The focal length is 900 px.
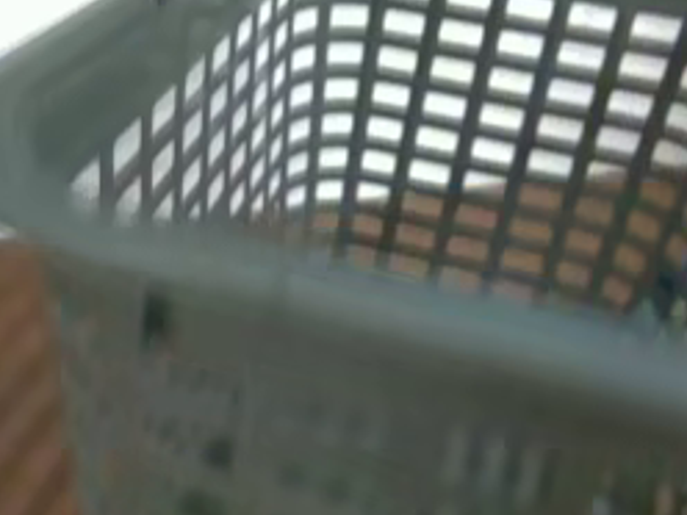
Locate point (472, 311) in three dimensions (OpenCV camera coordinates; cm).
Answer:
(2.3, 1.0, 17.2)

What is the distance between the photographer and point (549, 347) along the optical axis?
168mm

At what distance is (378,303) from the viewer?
0.556 feet

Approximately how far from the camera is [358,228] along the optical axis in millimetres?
608

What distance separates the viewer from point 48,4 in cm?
59.8

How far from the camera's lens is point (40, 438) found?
0.501 meters

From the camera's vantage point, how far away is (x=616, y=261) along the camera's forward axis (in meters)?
0.553

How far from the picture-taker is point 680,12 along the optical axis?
516 mm

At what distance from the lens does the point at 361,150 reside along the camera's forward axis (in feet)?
1.889

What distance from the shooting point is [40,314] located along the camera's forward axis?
1.955 ft
